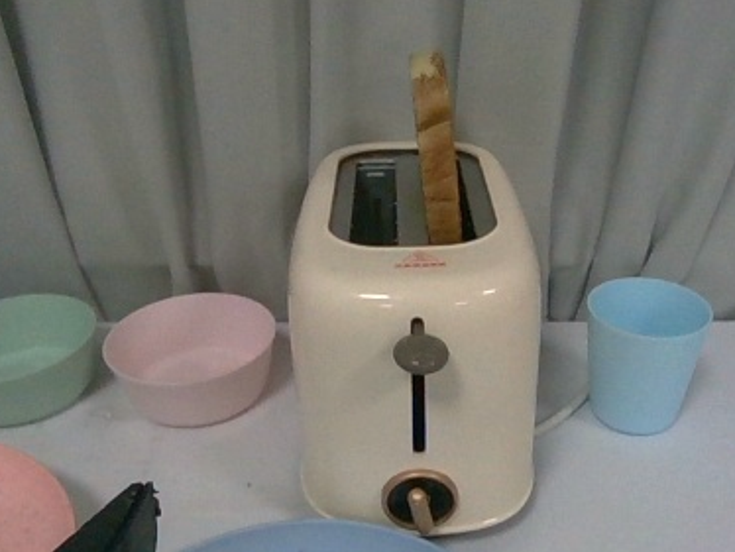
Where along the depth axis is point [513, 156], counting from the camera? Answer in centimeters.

52.7 centimeters

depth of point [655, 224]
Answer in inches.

22.4 inches

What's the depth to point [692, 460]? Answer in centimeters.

47.9 centimeters

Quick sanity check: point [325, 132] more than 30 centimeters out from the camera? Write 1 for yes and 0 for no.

1

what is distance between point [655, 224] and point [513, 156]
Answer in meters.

0.127 meters

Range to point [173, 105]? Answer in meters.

0.541 meters

